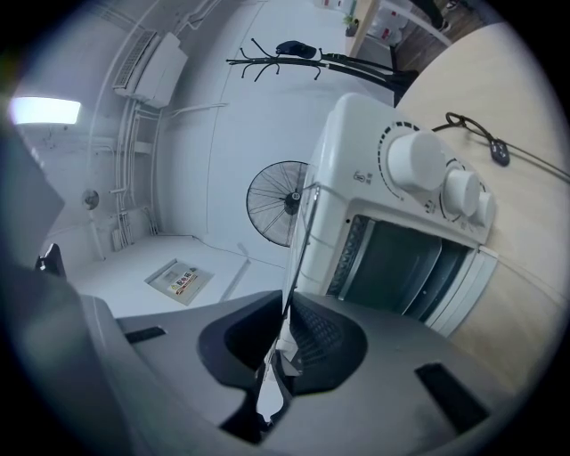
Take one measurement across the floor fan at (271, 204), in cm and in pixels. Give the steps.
Real span ≈ 64.4 cm
Opposite edges: (264, 236), (281, 161)
Span in the image = √((281 - 264)² + (236 - 161)²) = 77 px
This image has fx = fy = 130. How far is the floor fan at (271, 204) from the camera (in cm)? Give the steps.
Depth = focal length × real span / span in the image = 130 × 64.4 / 77 = 108.7 cm
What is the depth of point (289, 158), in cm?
130.6
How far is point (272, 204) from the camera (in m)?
1.10
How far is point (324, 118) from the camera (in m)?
1.15
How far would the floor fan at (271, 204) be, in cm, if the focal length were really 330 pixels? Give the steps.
Depth = focal length × real span / span in the image = 330 × 64.4 / 77 = 276.0 cm
